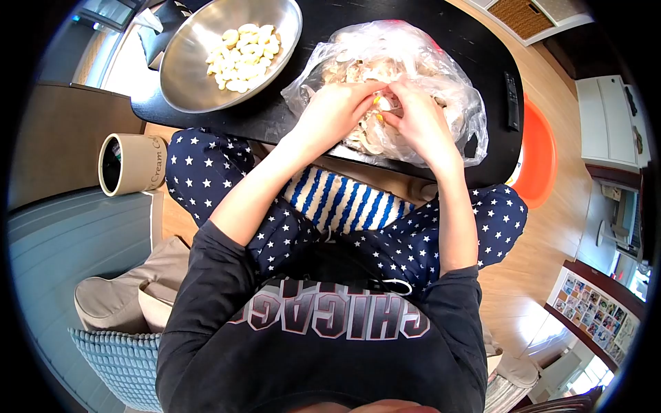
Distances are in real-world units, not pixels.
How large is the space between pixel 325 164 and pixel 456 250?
0.565m

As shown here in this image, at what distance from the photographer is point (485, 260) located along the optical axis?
1.030ft

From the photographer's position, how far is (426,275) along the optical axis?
373mm

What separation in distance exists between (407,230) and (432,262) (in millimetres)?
101

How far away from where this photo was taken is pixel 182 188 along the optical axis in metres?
0.268

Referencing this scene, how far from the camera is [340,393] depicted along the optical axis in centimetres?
14.6

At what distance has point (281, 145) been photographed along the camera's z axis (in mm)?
246

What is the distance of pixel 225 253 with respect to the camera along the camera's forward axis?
26.4 centimetres

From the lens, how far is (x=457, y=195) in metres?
0.226

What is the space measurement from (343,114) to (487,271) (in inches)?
41.54

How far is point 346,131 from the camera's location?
9.49 inches

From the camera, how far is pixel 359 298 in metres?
0.250

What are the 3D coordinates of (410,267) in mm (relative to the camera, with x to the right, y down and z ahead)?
(153, 105, 392)

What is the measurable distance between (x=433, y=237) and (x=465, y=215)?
132 mm

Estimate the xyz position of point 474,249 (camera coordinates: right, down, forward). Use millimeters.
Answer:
(213, 52, 265)

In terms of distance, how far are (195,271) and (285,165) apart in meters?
0.180

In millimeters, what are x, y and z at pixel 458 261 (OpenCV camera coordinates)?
(190, 71, 275)

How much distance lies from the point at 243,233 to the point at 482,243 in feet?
1.294
